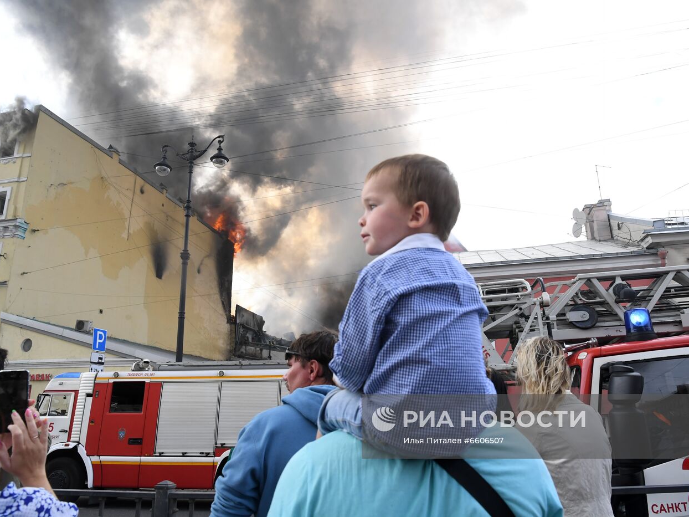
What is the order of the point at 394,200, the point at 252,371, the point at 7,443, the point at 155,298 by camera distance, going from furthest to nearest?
the point at 155,298
the point at 252,371
the point at 7,443
the point at 394,200

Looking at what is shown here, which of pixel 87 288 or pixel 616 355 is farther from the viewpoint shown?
pixel 87 288

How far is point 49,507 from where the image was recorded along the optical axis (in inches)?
57.0

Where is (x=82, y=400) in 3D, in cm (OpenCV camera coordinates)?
(-617, 335, 1183)

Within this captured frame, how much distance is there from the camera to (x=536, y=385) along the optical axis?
2.55 metres

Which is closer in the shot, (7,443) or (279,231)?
(7,443)

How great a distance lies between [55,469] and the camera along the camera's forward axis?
11237 mm

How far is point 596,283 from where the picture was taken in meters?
6.47

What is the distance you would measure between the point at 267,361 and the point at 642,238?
14854 millimetres

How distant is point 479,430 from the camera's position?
2.98ft

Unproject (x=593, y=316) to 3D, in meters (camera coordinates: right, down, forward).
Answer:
(3.27, 0.76, 6.33)

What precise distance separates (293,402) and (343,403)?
120 cm

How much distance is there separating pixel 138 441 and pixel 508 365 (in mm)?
8754

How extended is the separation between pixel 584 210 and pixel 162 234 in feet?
81.1

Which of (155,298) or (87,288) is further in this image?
(155,298)

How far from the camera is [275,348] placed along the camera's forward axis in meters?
38.8

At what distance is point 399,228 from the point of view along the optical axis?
1.05 m

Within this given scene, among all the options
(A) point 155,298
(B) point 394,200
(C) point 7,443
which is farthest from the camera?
(A) point 155,298

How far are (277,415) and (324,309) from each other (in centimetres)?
2777

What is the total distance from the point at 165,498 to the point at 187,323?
3096 cm

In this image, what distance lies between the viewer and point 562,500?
230 cm

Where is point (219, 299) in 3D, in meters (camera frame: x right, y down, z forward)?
(-9.34, 3.06, 37.07)

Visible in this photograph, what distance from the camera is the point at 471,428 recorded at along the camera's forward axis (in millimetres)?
893
